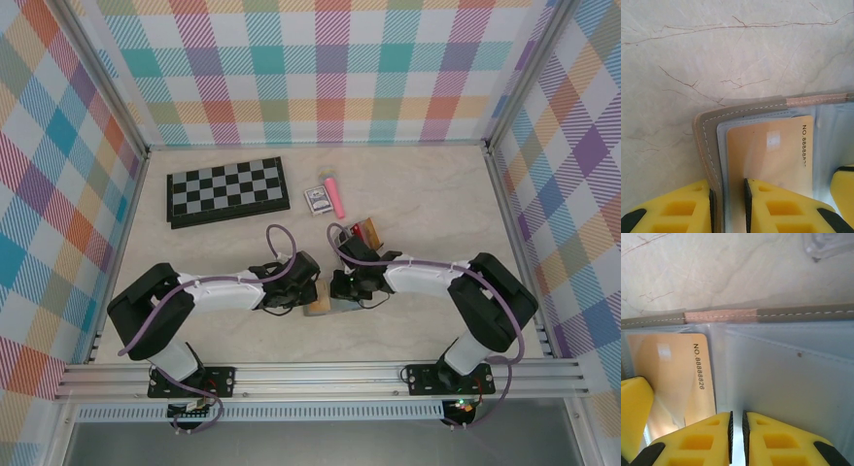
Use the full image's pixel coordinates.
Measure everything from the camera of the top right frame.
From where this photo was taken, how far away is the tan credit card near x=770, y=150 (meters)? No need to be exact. Estimated at 0.10m.
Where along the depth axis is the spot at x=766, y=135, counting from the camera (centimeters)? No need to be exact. Maybe 10cm.
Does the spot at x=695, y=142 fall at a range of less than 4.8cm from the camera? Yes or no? no
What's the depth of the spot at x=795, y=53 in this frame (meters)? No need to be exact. It's about 0.11m away.
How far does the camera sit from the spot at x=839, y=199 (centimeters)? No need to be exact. Around 11cm.
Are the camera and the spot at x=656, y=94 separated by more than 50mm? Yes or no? yes
